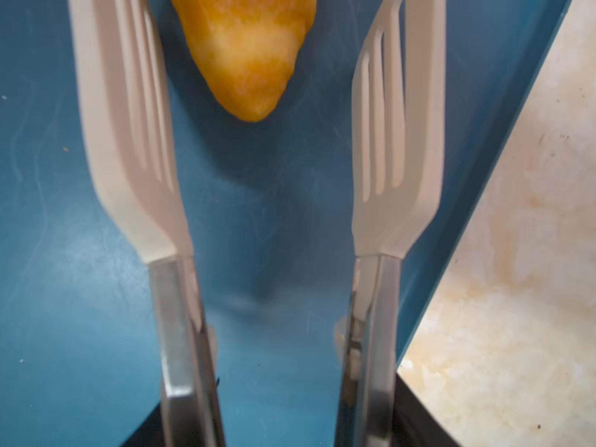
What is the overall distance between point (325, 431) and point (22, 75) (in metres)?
0.23

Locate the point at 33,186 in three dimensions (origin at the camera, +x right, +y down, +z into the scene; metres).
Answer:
(-0.108, -0.014, 0.096)

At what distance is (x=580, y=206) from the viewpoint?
199 mm

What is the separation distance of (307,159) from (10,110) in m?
0.12

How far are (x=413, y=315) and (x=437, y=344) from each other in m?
0.05

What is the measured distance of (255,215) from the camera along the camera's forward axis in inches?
4.89

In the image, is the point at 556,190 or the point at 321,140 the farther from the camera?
the point at 556,190

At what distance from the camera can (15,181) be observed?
0.309 feet

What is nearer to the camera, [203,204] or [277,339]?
[203,204]

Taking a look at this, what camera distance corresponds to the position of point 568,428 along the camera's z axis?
0.854ft

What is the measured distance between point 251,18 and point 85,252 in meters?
0.11

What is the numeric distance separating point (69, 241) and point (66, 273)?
1.4 centimetres

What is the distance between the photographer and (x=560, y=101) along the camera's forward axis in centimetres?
17.2

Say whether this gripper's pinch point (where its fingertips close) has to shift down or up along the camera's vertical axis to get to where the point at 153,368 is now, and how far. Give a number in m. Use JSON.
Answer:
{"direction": "down", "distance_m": 0.022}

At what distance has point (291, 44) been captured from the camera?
8.6 cm

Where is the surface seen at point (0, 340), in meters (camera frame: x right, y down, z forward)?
(-0.131, 0.048, 0.104)

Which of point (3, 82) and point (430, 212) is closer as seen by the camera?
point (430, 212)

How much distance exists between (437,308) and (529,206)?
0.306 feet

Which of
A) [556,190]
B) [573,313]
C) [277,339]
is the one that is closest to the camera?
[277,339]

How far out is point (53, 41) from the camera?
89mm

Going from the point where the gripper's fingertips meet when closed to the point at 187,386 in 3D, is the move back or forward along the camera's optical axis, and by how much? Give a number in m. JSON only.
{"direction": "back", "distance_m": 0.041}

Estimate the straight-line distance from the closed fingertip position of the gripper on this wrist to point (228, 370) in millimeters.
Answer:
61

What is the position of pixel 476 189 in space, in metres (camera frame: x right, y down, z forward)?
(0.105, -0.019, 0.154)

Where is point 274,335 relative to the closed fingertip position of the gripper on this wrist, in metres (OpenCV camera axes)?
(-0.007, 0.011, 0.047)

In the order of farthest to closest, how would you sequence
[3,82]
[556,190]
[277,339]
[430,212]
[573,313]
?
1. [573,313]
2. [556,190]
3. [277,339]
4. [3,82]
5. [430,212]

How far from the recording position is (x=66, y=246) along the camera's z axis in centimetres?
10.4

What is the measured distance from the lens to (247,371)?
0.14 m
